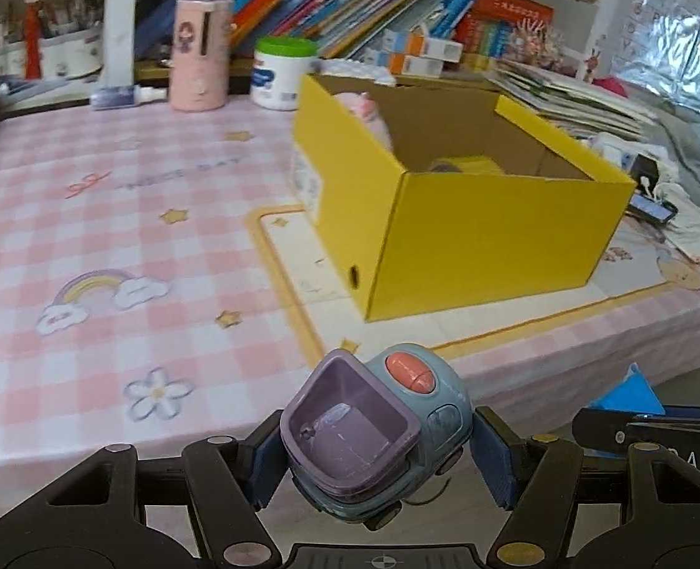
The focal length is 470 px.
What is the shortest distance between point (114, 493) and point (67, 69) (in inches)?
35.09

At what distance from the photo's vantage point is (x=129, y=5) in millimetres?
537

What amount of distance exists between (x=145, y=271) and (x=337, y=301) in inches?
5.92

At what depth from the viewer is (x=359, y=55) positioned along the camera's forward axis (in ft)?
2.638

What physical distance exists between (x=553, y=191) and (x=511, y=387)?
0.152m

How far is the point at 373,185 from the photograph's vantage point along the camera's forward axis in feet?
0.961

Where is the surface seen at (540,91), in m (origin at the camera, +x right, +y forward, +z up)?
(0.319, 0.706, 0.335)

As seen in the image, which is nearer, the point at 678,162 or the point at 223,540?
the point at 223,540

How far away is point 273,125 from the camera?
602mm

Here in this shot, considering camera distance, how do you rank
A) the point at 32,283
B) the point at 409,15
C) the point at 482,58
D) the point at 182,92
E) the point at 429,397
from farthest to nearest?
the point at 482,58
the point at 409,15
the point at 182,92
the point at 32,283
the point at 429,397

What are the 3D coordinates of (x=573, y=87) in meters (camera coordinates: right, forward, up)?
(0.383, 0.699, 0.350)

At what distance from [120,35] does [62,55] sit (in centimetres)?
21.7

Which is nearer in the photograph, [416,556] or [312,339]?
[416,556]

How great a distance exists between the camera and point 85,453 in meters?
0.217

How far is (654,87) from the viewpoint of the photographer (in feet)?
4.565

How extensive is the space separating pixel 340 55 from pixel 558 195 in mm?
628

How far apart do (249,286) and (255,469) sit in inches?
9.75

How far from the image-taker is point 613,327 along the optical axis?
14.80 inches

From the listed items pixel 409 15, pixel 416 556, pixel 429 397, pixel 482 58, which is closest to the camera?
pixel 416 556

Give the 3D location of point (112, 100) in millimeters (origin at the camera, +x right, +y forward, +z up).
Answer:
(-350, 583, 270)

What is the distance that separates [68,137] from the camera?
511 mm

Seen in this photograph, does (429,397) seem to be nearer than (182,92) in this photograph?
Yes

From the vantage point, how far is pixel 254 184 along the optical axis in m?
0.462
